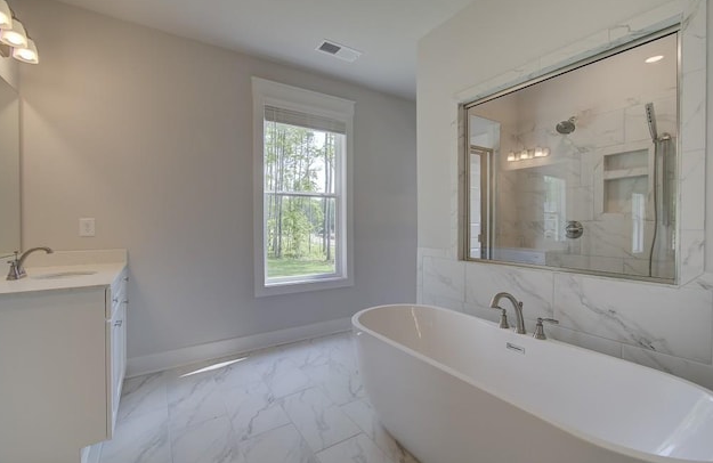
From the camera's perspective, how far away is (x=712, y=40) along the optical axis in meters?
1.21

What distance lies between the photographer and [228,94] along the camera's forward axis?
274cm

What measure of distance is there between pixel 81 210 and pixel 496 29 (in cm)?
308

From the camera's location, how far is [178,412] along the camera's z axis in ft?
6.37

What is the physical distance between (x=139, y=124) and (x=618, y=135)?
330 centimetres

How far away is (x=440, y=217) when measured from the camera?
241cm

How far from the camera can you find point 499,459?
3.55ft

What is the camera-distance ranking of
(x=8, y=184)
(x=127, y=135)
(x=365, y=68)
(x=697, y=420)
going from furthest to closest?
(x=365, y=68)
(x=127, y=135)
(x=8, y=184)
(x=697, y=420)

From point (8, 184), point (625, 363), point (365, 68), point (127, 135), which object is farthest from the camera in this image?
point (365, 68)

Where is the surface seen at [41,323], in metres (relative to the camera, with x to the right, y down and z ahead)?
(-1.40, 0.41, 1.41)

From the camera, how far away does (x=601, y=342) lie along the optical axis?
5.09 ft

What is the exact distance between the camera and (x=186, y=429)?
5.83 feet

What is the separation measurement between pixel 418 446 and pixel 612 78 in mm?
2191

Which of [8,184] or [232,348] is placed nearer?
[8,184]

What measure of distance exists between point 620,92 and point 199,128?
294 cm

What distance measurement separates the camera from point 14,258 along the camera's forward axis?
1.95m

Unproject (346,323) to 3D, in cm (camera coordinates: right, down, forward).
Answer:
(-11, 99, 339)

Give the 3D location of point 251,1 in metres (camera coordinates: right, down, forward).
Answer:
(-0.72, -1.58, 2.15)

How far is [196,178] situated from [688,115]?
9.89 feet

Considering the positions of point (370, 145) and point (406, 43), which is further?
point (370, 145)

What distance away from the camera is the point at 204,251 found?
2665mm

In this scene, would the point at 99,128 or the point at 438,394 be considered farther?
the point at 99,128

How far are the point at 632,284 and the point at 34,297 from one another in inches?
107
